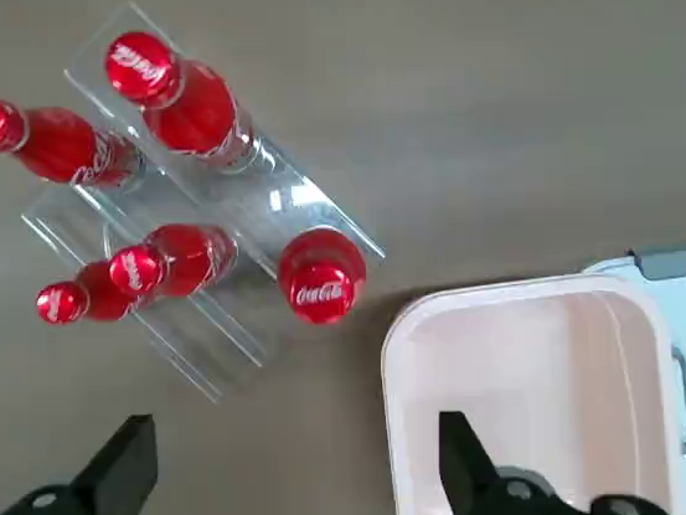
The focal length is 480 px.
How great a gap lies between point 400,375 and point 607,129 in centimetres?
36.4

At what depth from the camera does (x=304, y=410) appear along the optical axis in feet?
1.781

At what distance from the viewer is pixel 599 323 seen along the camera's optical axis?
0.474 metres

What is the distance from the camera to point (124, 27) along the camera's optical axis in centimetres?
50.9

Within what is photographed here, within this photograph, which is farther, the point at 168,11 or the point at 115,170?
the point at 168,11

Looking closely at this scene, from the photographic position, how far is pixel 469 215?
53.4 cm

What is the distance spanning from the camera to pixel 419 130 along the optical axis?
20.68 inches

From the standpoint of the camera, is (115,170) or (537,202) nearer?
(115,170)

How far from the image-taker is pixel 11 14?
1.654ft

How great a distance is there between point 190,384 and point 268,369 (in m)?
0.090

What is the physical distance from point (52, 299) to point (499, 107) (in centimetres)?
46.4

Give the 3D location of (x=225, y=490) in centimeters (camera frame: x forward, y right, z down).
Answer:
(54.6, -13.5, 26.6)

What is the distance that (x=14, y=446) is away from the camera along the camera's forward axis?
1.753ft

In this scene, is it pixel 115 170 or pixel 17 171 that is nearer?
pixel 115 170

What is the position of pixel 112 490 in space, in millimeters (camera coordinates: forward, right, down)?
(111, -54, 55)

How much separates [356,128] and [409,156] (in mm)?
66

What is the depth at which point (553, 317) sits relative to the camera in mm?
537

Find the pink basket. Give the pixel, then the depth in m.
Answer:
(392, 408), 0.400 m
